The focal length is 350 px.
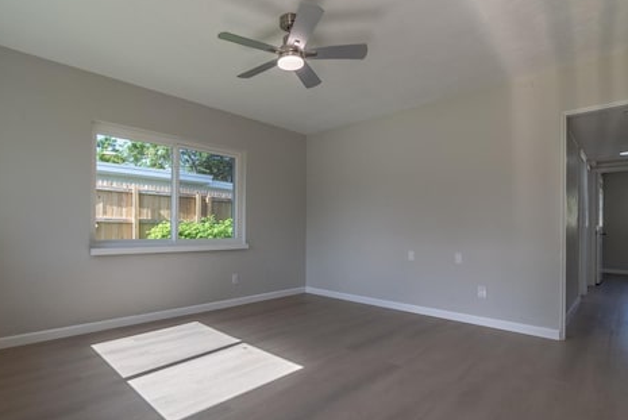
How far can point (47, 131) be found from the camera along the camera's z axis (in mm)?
3123

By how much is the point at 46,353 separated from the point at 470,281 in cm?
426

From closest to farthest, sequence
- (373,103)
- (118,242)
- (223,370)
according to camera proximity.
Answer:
(223,370), (118,242), (373,103)

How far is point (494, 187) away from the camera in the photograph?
4.06 m

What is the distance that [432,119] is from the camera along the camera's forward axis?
4535 millimetres

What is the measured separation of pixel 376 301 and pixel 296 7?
3722 mm

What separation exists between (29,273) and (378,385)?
122 inches

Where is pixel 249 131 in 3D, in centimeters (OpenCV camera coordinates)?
(-94, -110, 500)

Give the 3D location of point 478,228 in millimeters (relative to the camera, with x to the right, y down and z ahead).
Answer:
(1830, 224, 4155)

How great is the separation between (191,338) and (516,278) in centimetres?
338

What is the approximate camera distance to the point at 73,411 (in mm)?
1934

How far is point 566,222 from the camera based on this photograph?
384 cm

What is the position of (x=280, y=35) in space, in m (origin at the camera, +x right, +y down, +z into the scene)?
(-0.29, -1.40, 2.91)

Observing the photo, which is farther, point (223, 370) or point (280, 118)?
point (280, 118)

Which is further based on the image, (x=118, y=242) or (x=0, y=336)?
(x=118, y=242)

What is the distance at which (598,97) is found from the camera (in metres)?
3.50

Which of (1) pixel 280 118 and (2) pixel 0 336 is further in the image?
(1) pixel 280 118

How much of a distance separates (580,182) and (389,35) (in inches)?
164

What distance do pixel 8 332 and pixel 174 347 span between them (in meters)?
1.43

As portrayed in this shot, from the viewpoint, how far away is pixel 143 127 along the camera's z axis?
3826mm

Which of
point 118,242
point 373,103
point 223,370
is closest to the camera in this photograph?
point 223,370

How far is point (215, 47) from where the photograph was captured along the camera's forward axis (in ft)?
9.99

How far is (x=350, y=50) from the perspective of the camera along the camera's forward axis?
257 cm
